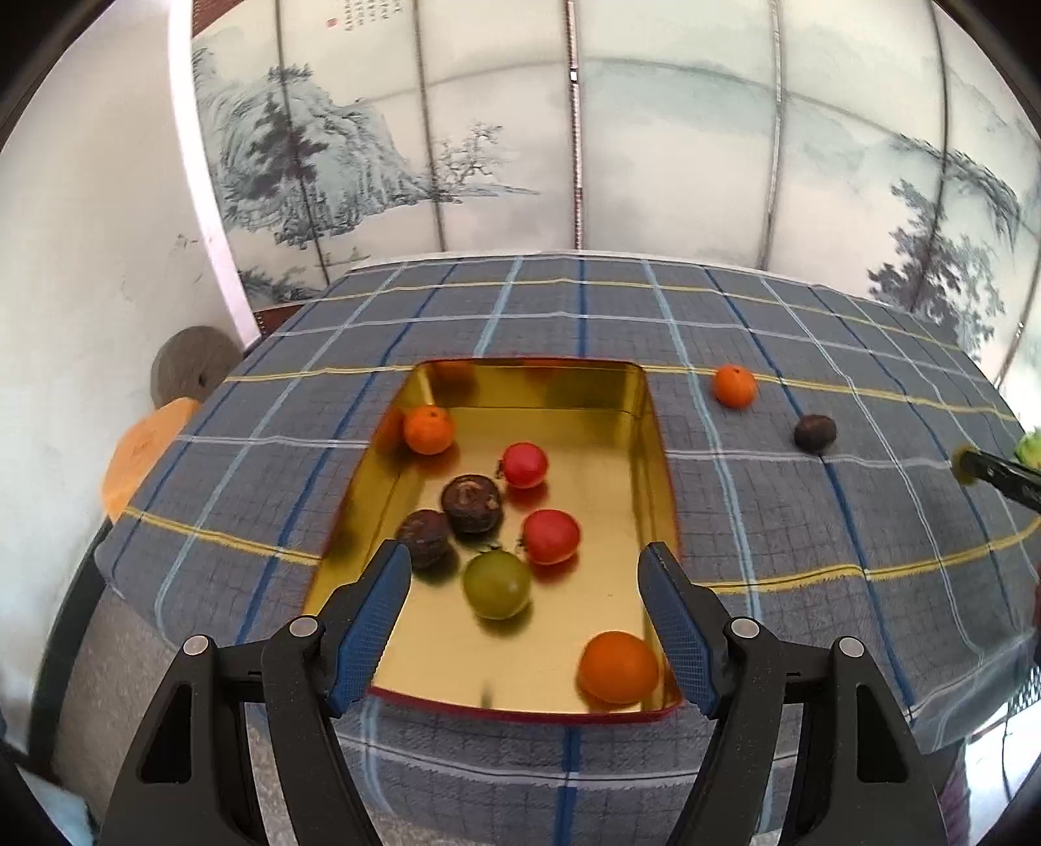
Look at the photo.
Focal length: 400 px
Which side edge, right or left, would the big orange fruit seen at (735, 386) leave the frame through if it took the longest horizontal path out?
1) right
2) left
2
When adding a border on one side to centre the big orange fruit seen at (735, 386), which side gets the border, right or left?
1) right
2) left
1
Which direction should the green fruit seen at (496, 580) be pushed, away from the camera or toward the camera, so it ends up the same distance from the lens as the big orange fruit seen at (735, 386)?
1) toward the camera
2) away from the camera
2
